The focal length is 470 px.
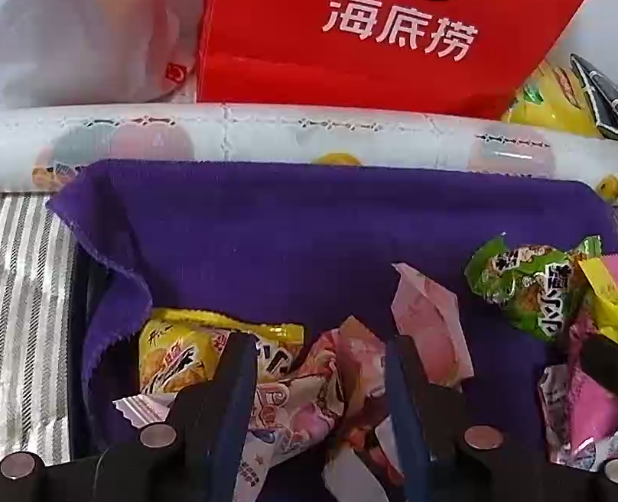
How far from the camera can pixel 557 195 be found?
296 millimetres

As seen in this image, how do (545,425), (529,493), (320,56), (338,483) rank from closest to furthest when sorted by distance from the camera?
1. (529,493)
2. (338,483)
3. (545,425)
4. (320,56)

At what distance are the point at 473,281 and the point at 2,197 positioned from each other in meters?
0.265

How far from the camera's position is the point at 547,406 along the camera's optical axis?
0.714ft

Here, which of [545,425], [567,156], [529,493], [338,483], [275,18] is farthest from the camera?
[567,156]

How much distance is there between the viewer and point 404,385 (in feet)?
0.328

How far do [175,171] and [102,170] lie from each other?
35 millimetres

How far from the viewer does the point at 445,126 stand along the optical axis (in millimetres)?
269

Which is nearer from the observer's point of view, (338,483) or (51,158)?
(338,483)

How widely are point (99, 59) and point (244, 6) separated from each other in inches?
3.27

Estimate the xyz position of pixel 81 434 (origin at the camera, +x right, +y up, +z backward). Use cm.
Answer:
(-7.9, -6.5, -14.2)

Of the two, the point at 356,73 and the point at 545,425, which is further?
the point at 356,73

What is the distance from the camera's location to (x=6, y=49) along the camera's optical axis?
6.84 inches

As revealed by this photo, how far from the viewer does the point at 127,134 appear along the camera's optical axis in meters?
0.208

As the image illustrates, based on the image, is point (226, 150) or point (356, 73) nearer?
point (226, 150)

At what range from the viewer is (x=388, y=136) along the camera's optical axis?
9.98 inches

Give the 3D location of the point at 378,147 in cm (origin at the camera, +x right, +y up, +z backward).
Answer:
(3.8, 5.6, -25.2)

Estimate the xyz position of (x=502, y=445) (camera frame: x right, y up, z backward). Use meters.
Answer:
(0.035, -0.036, -0.076)

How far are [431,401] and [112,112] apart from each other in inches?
7.71

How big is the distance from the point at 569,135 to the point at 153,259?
30.9 centimetres

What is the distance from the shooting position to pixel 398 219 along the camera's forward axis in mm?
267

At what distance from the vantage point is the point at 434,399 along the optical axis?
0.093 meters

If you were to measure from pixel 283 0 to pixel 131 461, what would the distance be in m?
0.232
